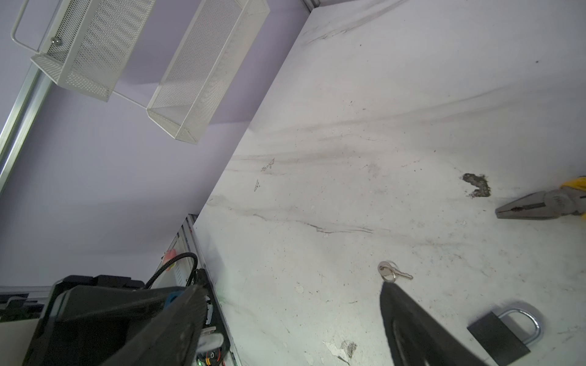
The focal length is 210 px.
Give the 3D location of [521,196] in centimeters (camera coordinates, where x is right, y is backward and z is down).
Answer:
(23.9, -21.2, 1.9)

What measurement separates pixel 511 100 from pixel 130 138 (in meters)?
0.702

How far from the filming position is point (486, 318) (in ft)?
0.643

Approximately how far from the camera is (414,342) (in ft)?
0.232

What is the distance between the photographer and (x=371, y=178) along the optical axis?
321 mm

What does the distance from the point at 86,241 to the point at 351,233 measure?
68.5cm

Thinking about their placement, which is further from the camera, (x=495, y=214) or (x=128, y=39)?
(x=128, y=39)

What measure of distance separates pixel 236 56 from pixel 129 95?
259 millimetres

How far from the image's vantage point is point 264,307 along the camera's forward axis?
37.4 cm

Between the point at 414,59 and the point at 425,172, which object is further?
the point at 414,59

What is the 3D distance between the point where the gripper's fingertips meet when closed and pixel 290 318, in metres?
0.291

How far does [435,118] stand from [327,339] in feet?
1.077

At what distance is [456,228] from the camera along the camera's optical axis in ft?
0.779

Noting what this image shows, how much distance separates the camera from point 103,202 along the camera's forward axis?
53.3 cm

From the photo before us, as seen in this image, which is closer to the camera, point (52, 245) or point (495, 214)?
point (495, 214)

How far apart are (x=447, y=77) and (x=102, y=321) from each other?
46.1cm

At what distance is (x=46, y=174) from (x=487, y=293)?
2.529ft

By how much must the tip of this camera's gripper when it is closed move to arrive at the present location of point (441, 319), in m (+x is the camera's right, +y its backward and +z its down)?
(0.166, -0.127, 0.093)

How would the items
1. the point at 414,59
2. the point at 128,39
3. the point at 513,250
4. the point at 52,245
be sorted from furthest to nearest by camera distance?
1. the point at 52,245
2. the point at 128,39
3. the point at 414,59
4. the point at 513,250

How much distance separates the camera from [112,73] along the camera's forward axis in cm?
35.6

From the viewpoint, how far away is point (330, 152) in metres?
0.387

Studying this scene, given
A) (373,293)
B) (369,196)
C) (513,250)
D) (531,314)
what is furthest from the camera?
(369,196)

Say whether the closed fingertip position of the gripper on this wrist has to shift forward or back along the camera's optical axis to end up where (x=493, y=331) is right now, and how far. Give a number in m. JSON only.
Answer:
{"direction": "forward", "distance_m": 0.096}

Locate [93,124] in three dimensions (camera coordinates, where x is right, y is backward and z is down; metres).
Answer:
(-0.433, -0.454, -0.109)

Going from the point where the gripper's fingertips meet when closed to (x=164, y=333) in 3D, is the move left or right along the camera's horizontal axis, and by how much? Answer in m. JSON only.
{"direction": "left", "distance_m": 0.040}

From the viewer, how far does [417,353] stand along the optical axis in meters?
0.071

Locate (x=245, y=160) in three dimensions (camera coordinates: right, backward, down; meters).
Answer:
(-0.120, -0.564, -0.043)
